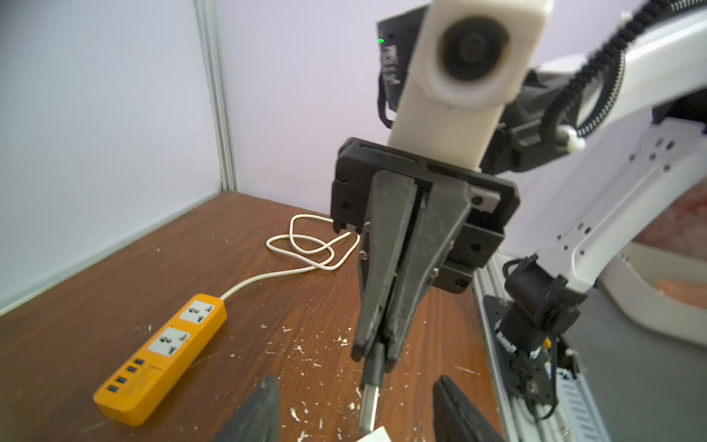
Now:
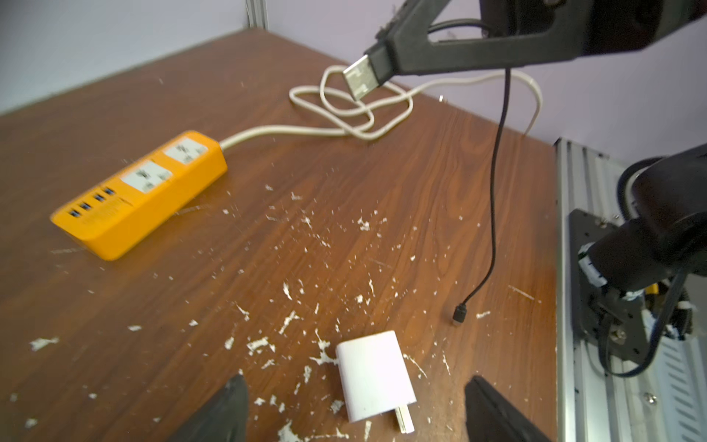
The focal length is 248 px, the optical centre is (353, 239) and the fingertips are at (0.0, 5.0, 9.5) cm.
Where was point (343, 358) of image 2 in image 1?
out of view
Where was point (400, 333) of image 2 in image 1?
[388, 427]
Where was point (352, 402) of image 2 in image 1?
out of view
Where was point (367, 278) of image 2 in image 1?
[354, 387]
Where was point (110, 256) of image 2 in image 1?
[140, 420]
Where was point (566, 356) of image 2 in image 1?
[506, 413]
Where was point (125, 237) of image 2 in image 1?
[153, 400]
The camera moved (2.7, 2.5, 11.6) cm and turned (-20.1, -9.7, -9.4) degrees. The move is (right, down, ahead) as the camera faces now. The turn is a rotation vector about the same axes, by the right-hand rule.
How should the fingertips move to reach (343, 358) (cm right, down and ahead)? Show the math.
Same point in image 1: out of view, so can't triangulate
Depth: about 19.2 cm
Right of the camera: about -0.8 cm
Down from the camera: about 8.5 cm
Offset = (right, down, depth) - fingertips = (-0.8, 8.5, 19.2) - (0.0, 5.0, 9.5) = (-0.8, 3.5, 9.7) cm
Between the fingers? no
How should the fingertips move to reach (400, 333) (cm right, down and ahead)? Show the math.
Same point in image 1: (388, 427)
Lens distortion: small
Without the rotation = (388, 427) rotated by (20.1, 9.7, 9.4) degrees = (402, 324)
Disparity in y = 324 - 333 = -9 px, too small to triangulate
Depth: about 23.4 cm
Right of the camera: about 4.3 cm
Down from the camera: about 8.3 cm
Offset = (right, down, depth) - fingertips = (4.3, 8.3, 23.4) - (0.0, 5.0, 9.5) = (4.3, 3.3, 13.9) cm
Between the fingers? no
